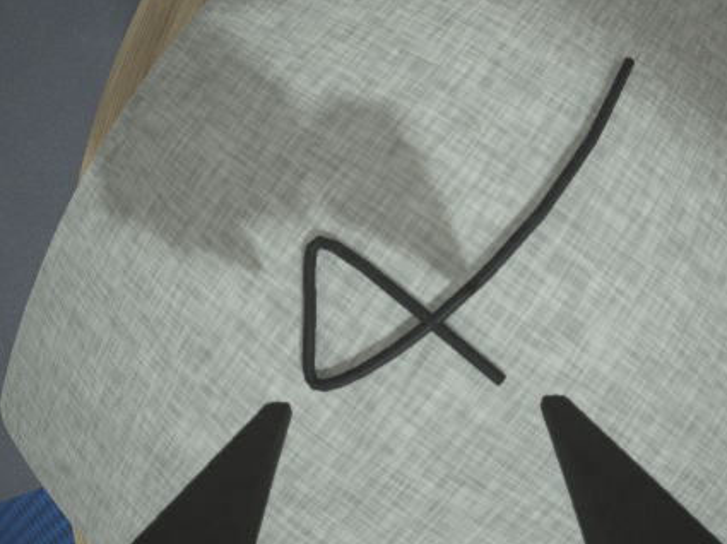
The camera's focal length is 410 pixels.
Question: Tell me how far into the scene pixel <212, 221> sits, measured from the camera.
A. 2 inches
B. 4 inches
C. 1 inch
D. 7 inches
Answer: D

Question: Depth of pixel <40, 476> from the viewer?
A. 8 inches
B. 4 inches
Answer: A

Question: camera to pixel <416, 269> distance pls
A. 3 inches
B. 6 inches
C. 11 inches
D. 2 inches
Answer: B

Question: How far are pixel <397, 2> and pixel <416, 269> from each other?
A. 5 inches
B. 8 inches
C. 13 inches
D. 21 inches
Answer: A

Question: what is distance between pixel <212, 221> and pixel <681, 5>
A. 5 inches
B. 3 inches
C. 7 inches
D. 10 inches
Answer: D

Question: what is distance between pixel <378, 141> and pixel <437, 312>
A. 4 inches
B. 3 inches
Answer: B

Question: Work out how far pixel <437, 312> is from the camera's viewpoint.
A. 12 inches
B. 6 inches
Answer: B

